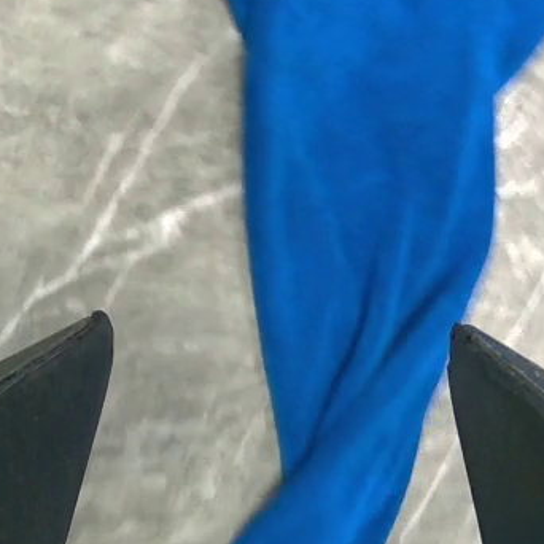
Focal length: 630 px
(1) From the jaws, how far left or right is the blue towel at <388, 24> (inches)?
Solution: 2.0 inches right.
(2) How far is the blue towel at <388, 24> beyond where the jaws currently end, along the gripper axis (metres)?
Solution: 0.239 metres more.
